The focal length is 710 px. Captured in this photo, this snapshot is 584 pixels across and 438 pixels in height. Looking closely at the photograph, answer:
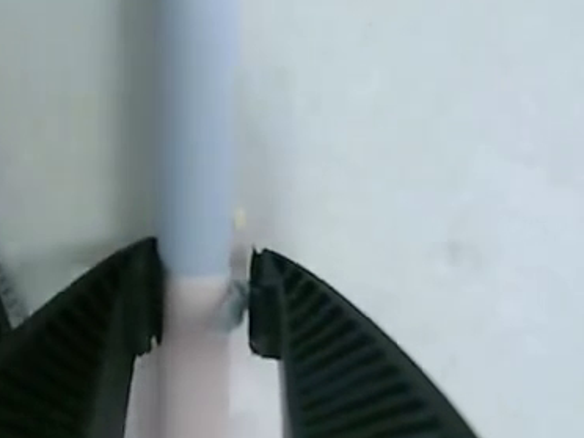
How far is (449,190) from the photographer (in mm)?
151

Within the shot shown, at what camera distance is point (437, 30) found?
142 mm

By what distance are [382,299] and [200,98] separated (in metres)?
0.061

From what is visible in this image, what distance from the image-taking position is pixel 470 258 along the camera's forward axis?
0.155m

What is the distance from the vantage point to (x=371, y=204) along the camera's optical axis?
149 mm

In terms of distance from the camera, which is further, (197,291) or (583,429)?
(583,429)

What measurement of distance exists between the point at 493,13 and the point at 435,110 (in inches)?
0.88

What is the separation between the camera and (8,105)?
5.27 inches

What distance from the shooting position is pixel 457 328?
0.521 feet

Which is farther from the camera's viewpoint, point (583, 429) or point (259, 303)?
point (583, 429)

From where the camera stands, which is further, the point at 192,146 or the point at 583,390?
the point at 583,390

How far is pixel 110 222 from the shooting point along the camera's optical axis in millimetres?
142

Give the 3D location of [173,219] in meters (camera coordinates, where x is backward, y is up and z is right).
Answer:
(-0.127, 0.000, -0.022)

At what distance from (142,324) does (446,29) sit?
0.083 metres

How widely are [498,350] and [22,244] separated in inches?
4.09

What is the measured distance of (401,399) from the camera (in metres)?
0.096

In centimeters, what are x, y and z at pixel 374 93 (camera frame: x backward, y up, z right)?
(-14.4, 2.6, 1.7)

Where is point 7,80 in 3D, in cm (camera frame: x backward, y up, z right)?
(-13.3, 2.7, -5.5)

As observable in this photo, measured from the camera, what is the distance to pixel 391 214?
0.150m

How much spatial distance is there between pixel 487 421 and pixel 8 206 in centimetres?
11.3
